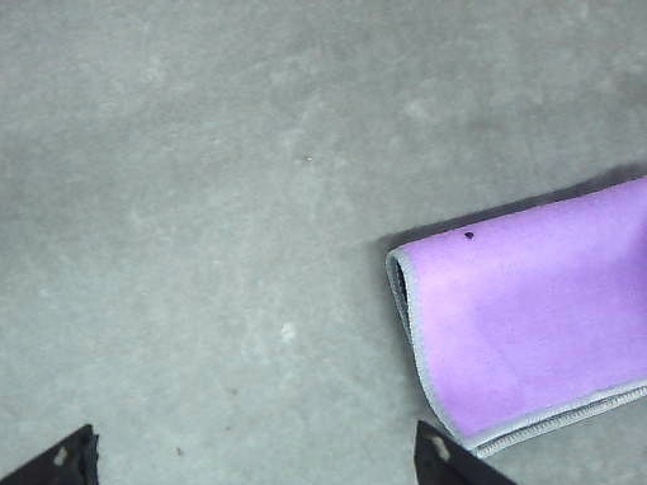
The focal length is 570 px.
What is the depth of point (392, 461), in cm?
32.8
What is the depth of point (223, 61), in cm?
31.4
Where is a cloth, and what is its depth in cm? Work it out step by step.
Location: (524, 304)
Opposite edges: (513, 214), (574, 420)
Size in pixels = sqrt((574 - 513)^2 + (420 - 214)^2) = 215 px
Physical size: about 12.6 cm
Distance from the camera = focal length * physical size / size in pixels = 570 * 12.6 / 215 = 33.4 cm
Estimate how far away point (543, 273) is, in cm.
32.5
